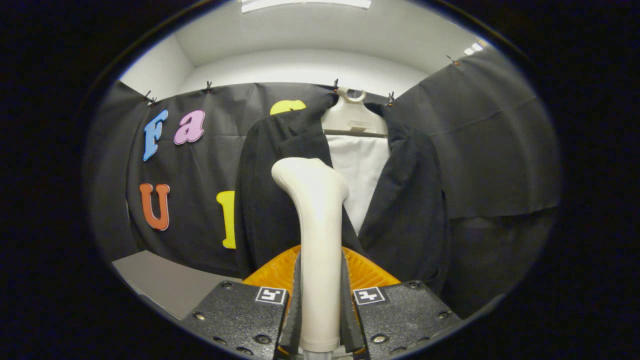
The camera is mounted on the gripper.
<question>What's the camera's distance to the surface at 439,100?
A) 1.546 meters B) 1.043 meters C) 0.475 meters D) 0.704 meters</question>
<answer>C) 0.475 meters</answer>
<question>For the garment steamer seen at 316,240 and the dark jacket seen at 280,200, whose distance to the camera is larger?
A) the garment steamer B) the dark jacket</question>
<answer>B) the dark jacket</answer>
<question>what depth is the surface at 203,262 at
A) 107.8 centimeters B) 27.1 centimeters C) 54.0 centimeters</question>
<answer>C) 54.0 centimeters</answer>
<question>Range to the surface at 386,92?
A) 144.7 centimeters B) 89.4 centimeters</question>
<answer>B) 89.4 centimeters</answer>
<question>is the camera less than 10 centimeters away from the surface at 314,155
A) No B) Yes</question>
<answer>A) No</answer>
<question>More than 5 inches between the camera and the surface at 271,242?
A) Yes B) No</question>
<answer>A) Yes</answer>
